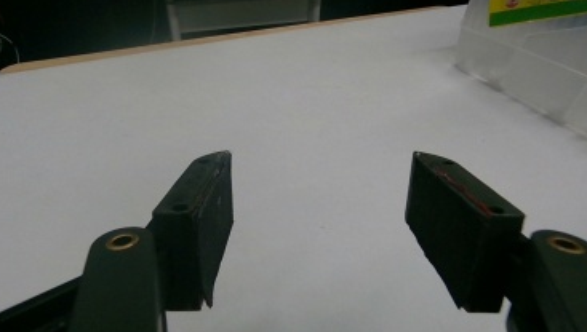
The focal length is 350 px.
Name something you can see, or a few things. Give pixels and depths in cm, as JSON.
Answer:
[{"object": "tub", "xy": [557, 66], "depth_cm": 32.6}]

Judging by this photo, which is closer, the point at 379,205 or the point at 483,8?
the point at 379,205

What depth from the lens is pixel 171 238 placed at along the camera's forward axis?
0.072m

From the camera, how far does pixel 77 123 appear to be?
1.007 feet

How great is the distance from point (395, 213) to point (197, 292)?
0.190m

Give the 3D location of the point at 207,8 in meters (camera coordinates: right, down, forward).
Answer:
(-0.419, -0.764, 1.653)

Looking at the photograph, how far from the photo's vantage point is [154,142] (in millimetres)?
291

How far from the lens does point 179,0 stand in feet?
5.197

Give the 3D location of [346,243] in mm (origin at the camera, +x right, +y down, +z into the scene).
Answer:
(33, 49, 221)

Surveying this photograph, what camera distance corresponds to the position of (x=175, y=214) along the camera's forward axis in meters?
0.070

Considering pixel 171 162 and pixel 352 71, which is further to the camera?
pixel 352 71

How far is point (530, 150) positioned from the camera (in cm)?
30.8

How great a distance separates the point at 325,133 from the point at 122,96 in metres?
0.210

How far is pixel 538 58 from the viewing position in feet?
1.115

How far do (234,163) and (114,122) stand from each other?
0.421 feet

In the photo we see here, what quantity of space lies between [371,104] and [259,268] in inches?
8.70

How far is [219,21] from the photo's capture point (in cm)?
171.4

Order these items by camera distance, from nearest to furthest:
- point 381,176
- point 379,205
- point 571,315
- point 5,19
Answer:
point 571,315 < point 379,205 < point 381,176 < point 5,19
